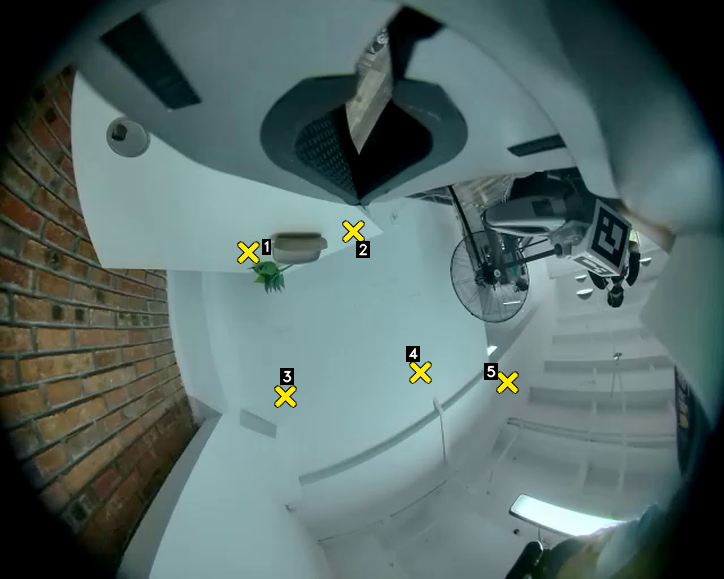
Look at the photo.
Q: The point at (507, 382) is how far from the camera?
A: 188.0 cm.
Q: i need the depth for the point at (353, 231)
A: 59.5 cm.
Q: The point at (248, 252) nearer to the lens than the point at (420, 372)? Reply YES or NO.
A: YES.
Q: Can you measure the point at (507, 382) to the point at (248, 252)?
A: 328.5 cm.
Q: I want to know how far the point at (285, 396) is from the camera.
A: 88.3 cm.
